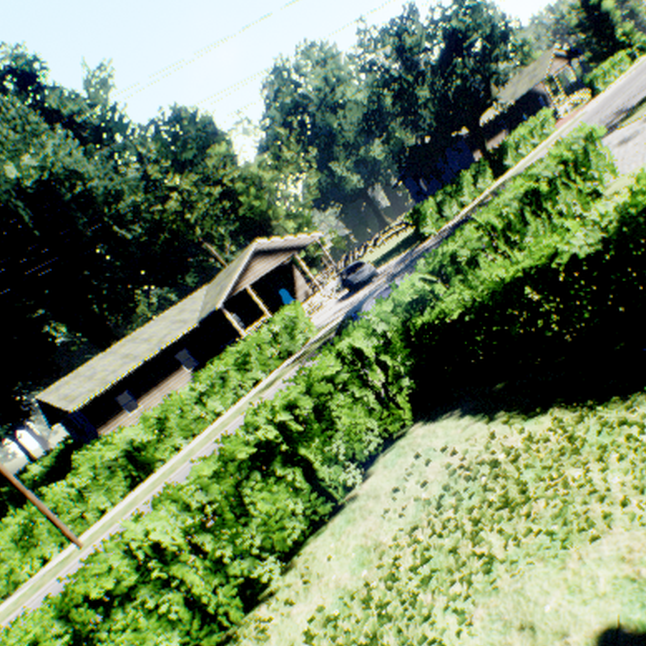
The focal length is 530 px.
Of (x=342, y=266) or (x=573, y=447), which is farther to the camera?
(x=342, y=266)

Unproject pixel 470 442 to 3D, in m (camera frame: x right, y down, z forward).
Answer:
(2.24, 1.80, 7.61)

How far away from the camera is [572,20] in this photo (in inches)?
3093

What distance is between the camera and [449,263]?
36.6 ft

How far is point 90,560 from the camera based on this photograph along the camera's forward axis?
7396 millimetres

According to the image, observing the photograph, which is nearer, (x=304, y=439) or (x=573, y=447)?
(x=573, y=447)

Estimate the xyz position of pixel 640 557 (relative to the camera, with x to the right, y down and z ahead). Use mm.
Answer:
(2573, 1900, 3831)

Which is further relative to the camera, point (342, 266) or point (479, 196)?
point (342, 266)

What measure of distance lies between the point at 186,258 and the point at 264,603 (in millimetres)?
61891

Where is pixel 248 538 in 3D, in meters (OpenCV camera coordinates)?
(-1.05, 3.17, 7.74)

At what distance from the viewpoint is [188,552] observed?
8.01m

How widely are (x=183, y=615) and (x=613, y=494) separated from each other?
5574mm

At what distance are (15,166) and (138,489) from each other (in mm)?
33790

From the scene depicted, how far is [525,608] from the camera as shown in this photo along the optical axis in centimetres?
425

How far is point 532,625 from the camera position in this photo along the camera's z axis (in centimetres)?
405

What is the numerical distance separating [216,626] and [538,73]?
210 feet

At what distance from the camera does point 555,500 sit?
5.19 m

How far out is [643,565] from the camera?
3.74 m

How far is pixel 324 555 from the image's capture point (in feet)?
24.9

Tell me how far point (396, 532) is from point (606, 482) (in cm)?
298

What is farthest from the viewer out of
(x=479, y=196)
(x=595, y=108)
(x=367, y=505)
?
(x=595, y=108)

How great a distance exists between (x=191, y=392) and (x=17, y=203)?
92.2 feet

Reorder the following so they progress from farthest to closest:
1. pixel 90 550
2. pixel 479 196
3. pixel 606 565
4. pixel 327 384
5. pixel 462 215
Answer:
pixel 479 196 → pixel 462 215 → pixel 90 550 → pixel 327 384 → pixel 606 565
